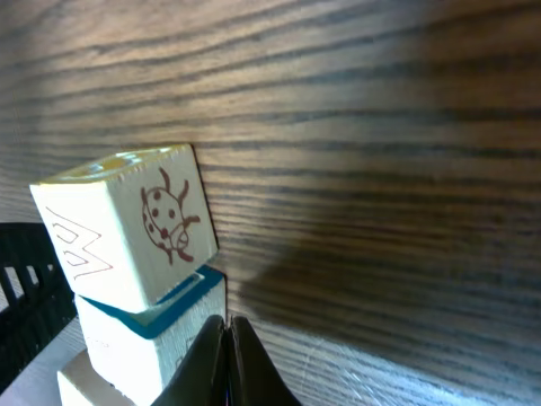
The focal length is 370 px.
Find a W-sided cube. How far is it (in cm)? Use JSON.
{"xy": [122, 206], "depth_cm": 7.6}
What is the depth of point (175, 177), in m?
0.087
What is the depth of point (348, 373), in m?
0.090
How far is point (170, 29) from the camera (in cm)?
8.3
